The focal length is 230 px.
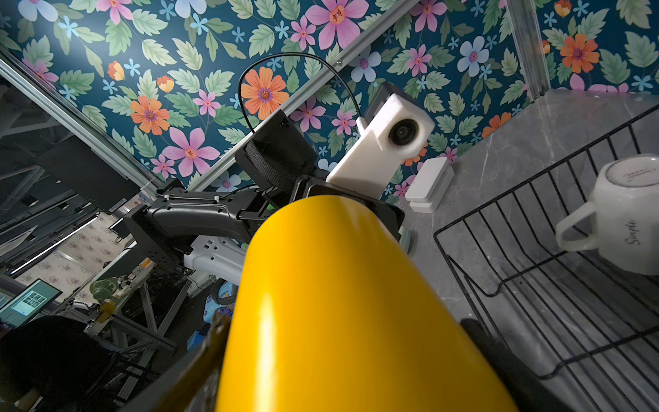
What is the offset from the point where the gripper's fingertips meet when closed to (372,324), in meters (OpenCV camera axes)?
(0.008, -0.022, -0.039)

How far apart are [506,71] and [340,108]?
1.570 ft

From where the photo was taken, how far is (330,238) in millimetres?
83

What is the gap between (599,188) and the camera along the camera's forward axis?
25.4 centimetres

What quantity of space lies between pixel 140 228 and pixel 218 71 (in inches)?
16.12

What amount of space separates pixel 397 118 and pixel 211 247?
1.297 ft

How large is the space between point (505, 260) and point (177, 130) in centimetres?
80.0

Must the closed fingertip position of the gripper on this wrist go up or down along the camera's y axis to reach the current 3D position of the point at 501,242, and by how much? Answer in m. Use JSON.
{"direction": "down", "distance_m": 0.025}

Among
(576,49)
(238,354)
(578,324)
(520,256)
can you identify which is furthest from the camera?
(576,49)

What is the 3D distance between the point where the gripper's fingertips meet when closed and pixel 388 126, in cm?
12.0

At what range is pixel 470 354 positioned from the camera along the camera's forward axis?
6.0 cm

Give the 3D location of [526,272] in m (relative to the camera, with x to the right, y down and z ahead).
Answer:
(0.284, 0.108, 0.362)

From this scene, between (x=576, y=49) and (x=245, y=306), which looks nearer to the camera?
(x=245, y=306)

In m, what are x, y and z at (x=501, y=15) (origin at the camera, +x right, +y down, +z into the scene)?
(0.402, -0.445, 0.594)

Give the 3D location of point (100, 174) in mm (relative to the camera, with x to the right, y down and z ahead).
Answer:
(-748, -70, 702)

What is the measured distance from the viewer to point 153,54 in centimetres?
54.0

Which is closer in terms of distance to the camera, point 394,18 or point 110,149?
point 394,18

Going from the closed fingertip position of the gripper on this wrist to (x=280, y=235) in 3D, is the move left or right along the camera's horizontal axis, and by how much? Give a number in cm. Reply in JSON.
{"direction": "left", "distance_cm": 2.4}

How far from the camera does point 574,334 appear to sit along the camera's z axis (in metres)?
0.284

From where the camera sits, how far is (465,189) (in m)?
0.565

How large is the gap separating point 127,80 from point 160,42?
0.122 m

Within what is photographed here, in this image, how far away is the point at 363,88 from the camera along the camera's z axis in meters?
0.629

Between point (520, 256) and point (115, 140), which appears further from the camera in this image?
point (115, 140)

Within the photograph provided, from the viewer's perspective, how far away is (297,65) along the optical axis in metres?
0.586

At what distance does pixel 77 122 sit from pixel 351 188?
2.522 feet

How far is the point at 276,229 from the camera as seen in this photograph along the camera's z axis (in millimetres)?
95

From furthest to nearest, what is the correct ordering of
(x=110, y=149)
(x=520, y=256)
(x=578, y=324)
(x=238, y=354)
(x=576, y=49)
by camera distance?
(x=110, y=149) → (x=576, y=49) → (x=520, y=256) → (x=578, y=324) → (x=238, y=354)
